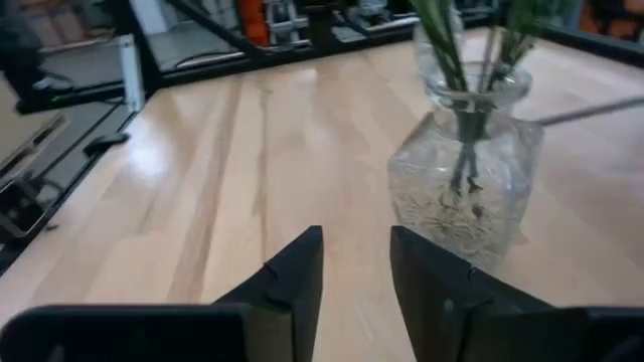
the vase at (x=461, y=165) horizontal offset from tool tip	6cm right
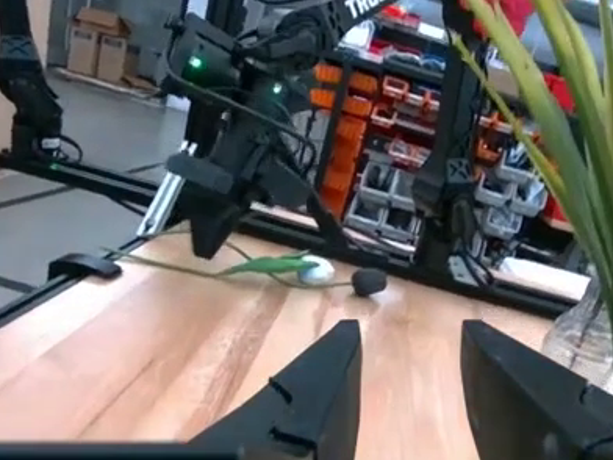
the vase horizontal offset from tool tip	20cm right
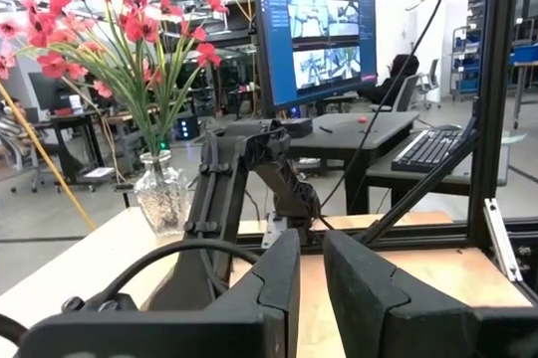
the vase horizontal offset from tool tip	18cm left
